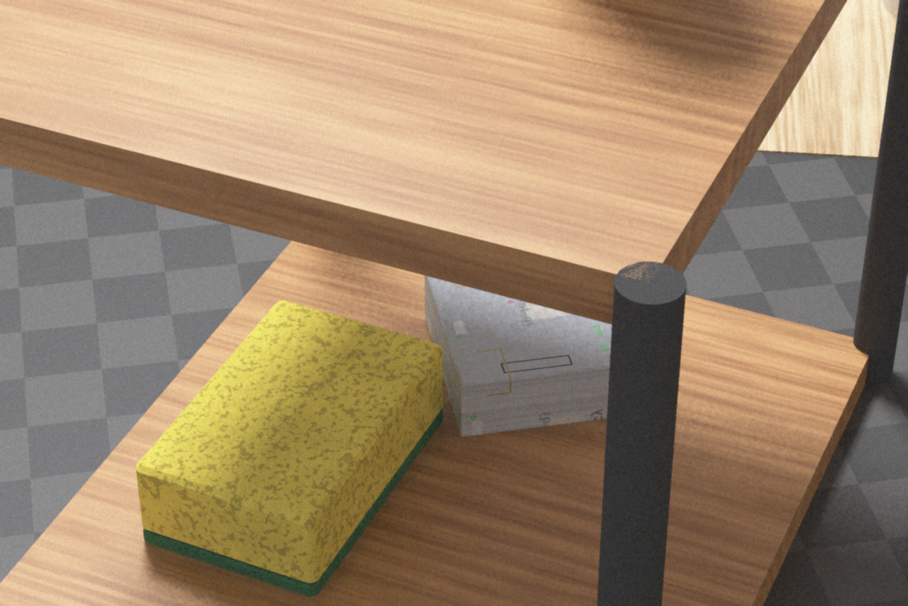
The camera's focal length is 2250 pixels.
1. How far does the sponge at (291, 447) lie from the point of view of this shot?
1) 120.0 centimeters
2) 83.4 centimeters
2)
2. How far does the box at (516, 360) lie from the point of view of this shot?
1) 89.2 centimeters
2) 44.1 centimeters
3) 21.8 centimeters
1)
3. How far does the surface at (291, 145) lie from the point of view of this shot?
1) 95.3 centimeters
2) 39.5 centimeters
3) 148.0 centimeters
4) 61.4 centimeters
4)
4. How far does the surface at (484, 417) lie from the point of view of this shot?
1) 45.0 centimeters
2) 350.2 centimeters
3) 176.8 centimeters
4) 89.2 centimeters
4)
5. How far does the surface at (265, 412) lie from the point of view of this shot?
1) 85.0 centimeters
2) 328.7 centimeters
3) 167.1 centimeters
1)
